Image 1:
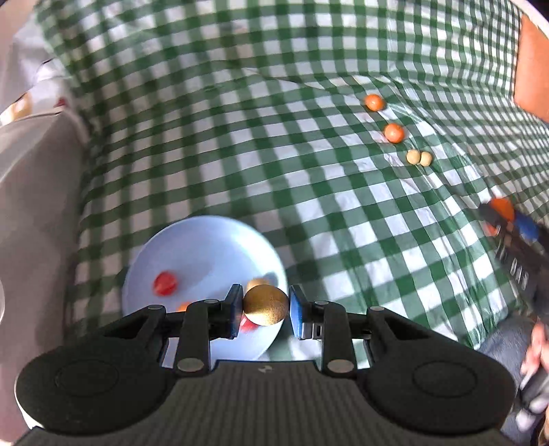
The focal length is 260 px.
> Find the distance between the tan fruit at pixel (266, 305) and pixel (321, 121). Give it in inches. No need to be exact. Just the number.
16
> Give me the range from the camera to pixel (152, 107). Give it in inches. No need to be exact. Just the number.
18
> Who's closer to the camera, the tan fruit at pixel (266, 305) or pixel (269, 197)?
tan fruit at pixel (266, 305)
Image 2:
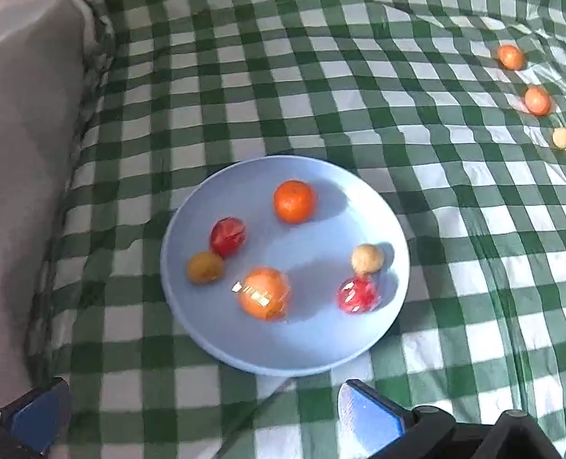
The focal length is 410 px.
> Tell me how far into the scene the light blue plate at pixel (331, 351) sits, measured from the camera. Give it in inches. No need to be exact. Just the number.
12
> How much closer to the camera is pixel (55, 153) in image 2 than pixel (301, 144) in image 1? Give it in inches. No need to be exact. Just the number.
2
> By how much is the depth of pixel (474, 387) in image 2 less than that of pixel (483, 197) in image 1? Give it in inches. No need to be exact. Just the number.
2
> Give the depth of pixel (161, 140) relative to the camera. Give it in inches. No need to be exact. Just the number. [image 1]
17
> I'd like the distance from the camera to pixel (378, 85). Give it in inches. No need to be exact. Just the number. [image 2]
18
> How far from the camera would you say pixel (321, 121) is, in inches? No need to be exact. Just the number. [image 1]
17
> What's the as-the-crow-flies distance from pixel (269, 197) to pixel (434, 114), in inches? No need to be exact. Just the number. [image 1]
18
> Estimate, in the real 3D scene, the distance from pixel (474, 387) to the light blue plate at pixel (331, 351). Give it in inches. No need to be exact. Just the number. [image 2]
5
